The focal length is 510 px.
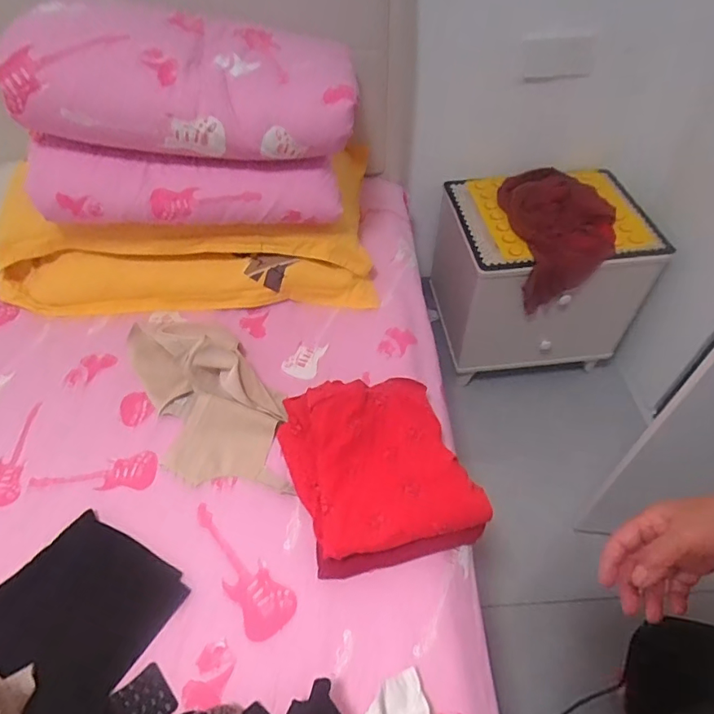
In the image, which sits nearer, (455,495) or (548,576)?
(455,495)

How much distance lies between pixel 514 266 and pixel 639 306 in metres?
0.446

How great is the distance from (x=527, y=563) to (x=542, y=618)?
0.117 metres

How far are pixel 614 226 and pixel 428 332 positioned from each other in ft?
2.153

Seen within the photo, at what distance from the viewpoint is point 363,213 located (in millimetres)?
1220

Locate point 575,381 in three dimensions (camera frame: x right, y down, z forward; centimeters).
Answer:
(70.9, 7.8, 164.9)

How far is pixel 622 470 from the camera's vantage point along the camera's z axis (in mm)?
1049

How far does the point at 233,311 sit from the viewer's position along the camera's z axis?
1060mm

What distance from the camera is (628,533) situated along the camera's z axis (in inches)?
18.46

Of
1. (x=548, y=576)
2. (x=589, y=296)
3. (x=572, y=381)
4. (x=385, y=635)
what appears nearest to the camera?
(x=385, y=635)

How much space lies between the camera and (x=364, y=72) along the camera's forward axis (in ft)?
3.497

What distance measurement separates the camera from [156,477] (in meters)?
0.840

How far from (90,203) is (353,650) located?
83.2 centimetres

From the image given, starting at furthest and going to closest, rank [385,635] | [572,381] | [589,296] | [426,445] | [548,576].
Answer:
[572,381] → [589,296] → [548,576] → [426,445] → [385,635]

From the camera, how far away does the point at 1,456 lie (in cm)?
85.2

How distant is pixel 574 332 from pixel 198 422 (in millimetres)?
1080

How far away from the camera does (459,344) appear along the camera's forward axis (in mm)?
1473

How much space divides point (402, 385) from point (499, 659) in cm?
68.8

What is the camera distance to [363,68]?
1053mm

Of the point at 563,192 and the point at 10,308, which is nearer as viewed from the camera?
the point at 10,308

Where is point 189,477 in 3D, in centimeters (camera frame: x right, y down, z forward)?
(-27.7, 19.9, 84.2)

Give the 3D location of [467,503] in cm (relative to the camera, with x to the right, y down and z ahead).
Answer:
(15.8, 20.9, 72.7)

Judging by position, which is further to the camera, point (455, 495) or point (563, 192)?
point (563, 192)
